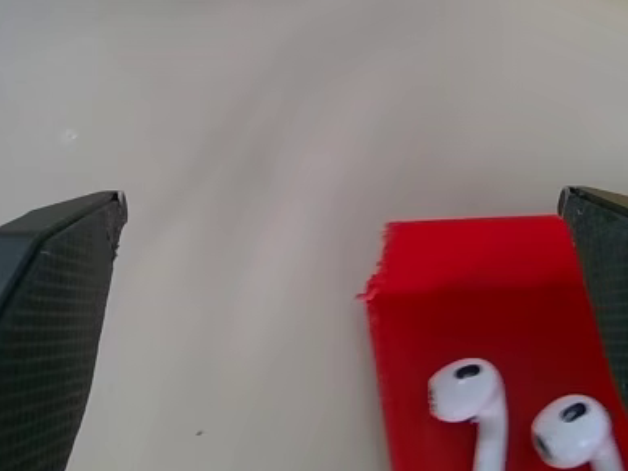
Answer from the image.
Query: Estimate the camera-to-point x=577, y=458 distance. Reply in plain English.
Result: I'd say 16.3 cm.
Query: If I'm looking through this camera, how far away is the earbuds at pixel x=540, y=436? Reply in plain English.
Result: Roughly 16.7 cm.
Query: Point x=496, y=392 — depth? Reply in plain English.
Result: Estimated at 17.0 cm.
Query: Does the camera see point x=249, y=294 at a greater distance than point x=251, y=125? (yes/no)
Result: no
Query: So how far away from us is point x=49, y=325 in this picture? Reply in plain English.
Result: 7.4 cm, roughly.
